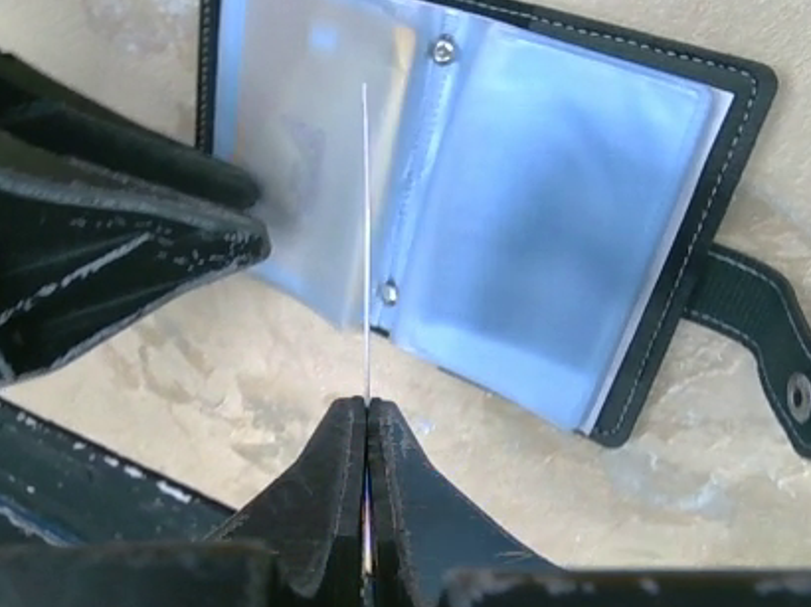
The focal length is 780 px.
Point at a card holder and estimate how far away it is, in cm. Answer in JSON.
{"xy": [560, 155], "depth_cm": 19.1}
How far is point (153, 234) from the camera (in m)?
0.20
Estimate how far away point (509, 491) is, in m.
0.24
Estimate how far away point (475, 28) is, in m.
0.19
